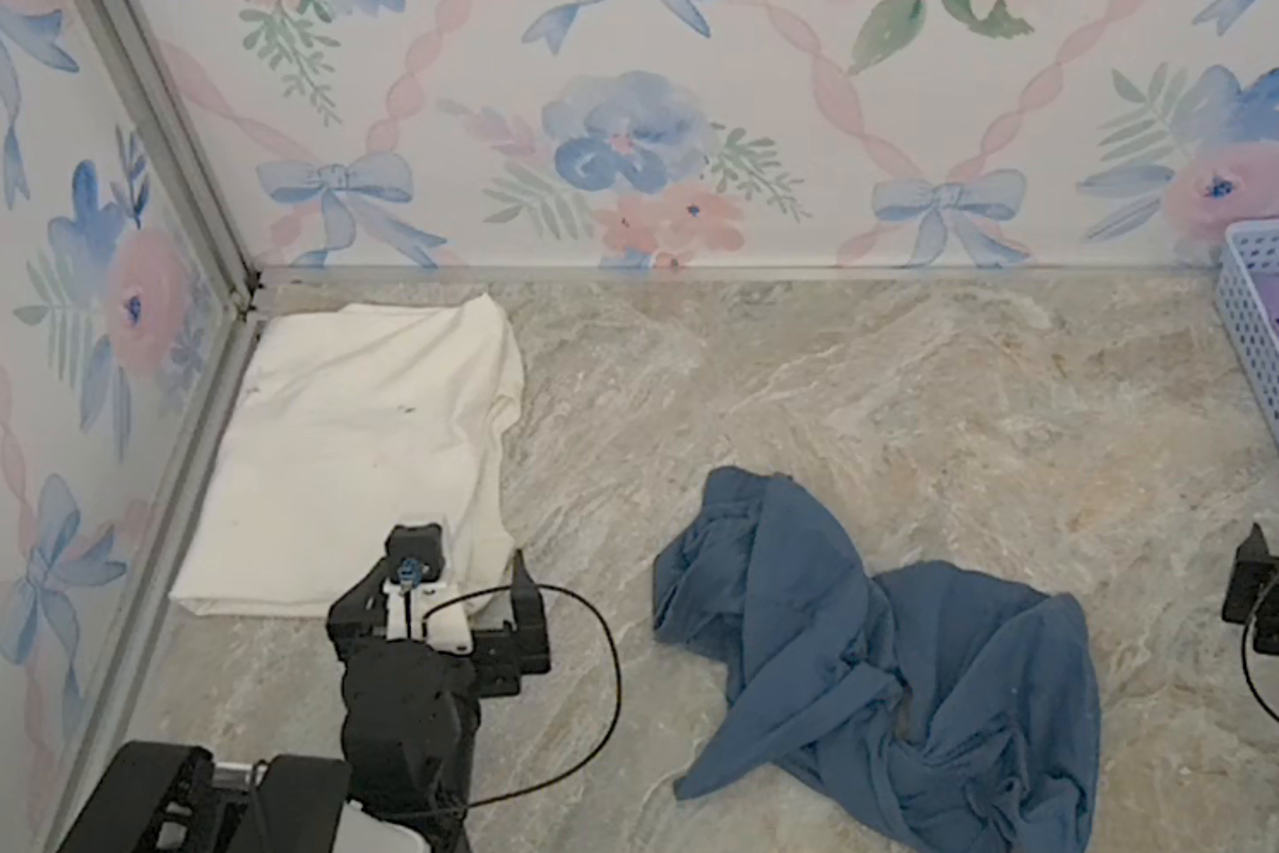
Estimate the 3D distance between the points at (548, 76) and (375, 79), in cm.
14.9
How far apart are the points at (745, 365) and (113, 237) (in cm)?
54.5
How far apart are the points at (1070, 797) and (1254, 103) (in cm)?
63.7
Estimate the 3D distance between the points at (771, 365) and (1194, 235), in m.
0.427
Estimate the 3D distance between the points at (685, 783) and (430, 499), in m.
0.319
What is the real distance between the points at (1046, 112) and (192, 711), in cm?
85.0
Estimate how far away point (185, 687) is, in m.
0.966
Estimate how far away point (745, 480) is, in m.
1.080
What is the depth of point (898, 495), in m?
1.076
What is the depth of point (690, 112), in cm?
112.7
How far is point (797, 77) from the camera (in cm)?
109.6
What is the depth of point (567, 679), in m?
0.966
